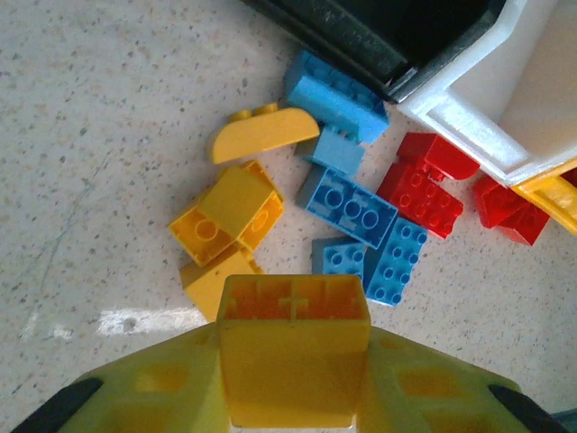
Looking at the point at (251, 61) and the yellow lego at (293, 346), what sits nearer the lens is the yellow lego at (293, 346).
In this image, the depth of the point at (77, 139) is roughly nineteen centimetres.
Depth-wise, of the point at (234, 256) and the point at (488, 105), the nearer is the point at (234, 256).
